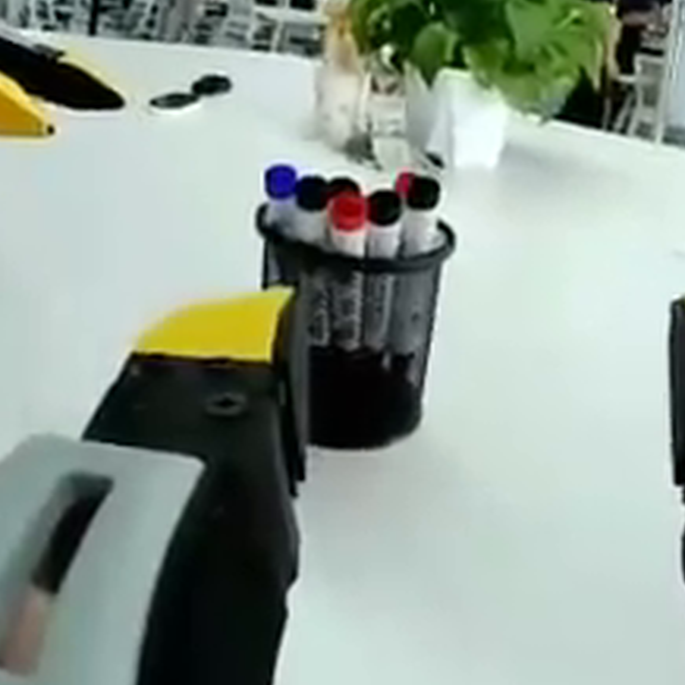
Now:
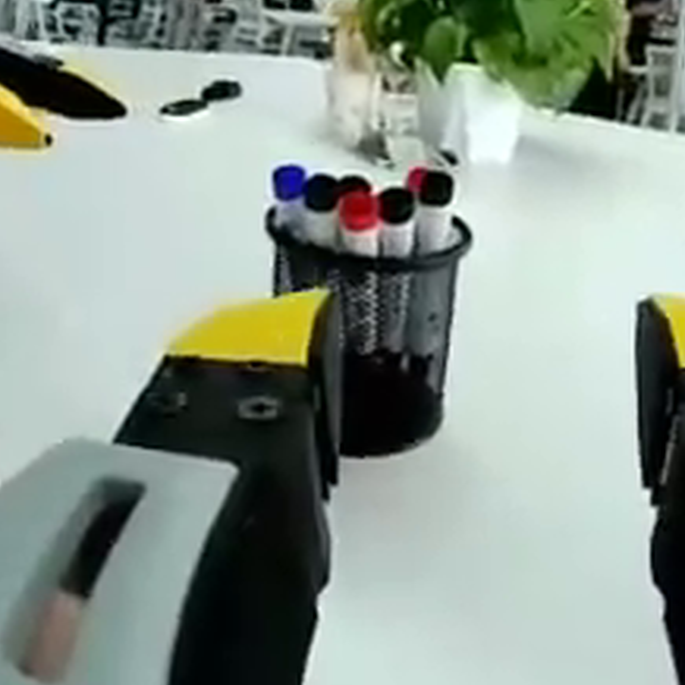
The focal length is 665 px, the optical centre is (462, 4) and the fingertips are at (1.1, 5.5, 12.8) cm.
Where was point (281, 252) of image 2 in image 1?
[269, 249]
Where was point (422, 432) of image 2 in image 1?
[400, 428]
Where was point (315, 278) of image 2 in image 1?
[301, 275]
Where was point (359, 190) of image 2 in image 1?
[349, 191]
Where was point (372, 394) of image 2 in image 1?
[345, 391]
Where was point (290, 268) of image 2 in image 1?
[278, 265]
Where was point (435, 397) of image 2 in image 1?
[414, 394]
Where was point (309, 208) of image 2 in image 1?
[300, 207]
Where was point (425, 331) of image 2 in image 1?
[407, 330]
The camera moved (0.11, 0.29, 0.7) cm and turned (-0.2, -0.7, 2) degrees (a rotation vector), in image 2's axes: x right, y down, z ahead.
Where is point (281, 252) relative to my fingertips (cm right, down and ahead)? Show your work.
In image 1: (269, 249)
Lens distortion: too large to triangulate
Estimated depth ≈ 24.9 cm
Right of the camera ≈ -7.4 cm
Down from the camera ≈ 10.1 cm
From the fingertips = (right, down, depth) - fingertips = (-7.4, 10.1, 24.9) - (1.1, 5.5, 12.8) = (-8.5, 4.6, 12.1) cm
Between the fingers? no
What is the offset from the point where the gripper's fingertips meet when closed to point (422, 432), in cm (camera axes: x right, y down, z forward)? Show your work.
In image 1: (400, 428)
Lens distortion: too large to triangulate
Estimated depth ≈ 24.7 cm
Right of the camera ≈ -1.8 cm
Down from the camera ≈ 18.8 cm
From the fingertips = (right, down, depth) - fingertips = (-1.8, 18.8, 24.7) - (1.1, 5.5, 12.8) = (-2.9, 13.3, 11.9) cm
Between the fingers? no
